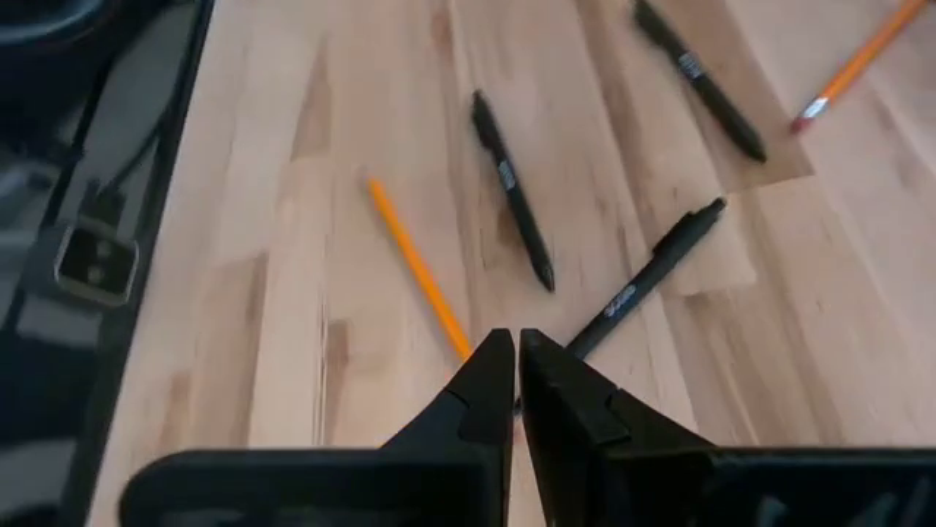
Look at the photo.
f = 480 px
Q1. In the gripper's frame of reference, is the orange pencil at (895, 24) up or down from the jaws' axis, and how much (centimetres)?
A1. up 8.7 cm

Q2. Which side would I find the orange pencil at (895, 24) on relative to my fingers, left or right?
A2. right

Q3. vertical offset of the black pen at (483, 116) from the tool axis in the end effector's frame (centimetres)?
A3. up 3.9 cm

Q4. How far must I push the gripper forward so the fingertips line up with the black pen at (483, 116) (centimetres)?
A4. 20.9 cm

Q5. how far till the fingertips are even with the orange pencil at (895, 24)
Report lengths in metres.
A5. 0.182 m

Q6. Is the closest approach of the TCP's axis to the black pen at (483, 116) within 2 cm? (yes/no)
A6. no

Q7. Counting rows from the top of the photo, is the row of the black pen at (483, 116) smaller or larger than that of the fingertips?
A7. smaller

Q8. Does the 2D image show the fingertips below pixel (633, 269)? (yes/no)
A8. yes

